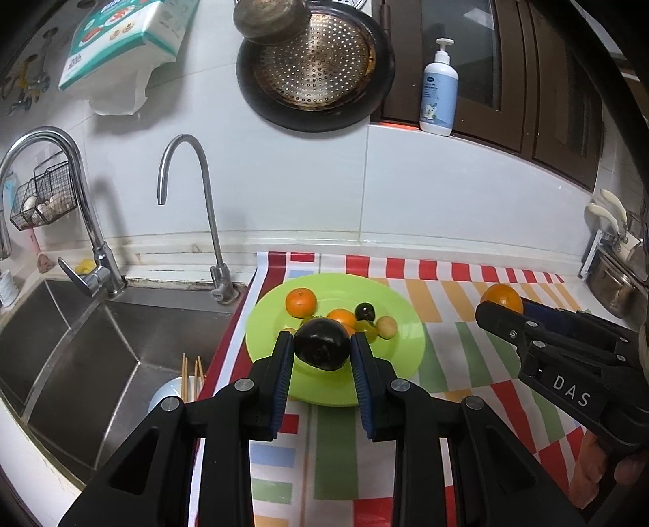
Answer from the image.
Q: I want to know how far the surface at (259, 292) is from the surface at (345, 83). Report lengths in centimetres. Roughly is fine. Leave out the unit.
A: 33
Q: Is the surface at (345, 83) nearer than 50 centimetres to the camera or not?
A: yes
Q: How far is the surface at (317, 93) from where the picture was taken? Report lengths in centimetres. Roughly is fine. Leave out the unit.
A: 26
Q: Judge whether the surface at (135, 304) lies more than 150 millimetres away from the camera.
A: yes
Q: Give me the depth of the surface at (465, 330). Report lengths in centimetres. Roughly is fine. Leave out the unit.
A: 31
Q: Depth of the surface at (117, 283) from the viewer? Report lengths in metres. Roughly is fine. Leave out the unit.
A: 0.38
